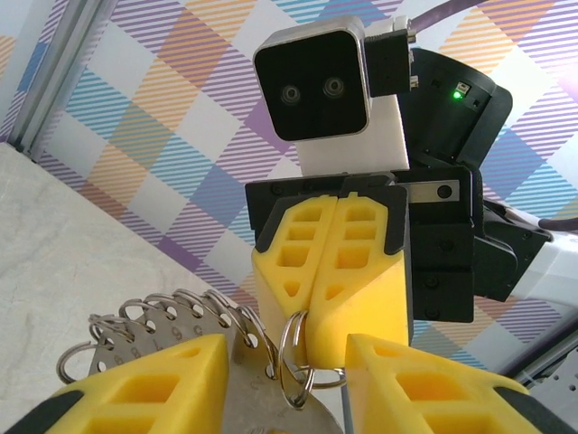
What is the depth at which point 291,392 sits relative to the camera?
0.098 meters

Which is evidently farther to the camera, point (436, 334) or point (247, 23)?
point (436, 334)

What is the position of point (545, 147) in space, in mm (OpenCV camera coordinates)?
(433, -116, 581)

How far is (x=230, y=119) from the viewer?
0.605 metres

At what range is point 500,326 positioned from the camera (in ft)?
2.293

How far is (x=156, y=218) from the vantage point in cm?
67.6

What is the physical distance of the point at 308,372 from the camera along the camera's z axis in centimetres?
9.6

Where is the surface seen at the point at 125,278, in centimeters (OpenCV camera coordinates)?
(-23.0, 8.6, 51.1)

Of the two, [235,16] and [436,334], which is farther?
[436,334]

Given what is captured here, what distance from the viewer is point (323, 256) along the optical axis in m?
0.112

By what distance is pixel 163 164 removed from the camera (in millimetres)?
639

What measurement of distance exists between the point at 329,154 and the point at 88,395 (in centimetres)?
13.7

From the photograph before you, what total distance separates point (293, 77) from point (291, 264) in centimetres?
7.4

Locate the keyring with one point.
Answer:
[124, 333]

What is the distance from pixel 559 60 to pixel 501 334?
503mm

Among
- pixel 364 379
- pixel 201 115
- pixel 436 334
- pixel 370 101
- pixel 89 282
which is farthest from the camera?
pixel 436 334

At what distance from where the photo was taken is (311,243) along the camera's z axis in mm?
119

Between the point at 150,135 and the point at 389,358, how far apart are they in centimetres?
63.1
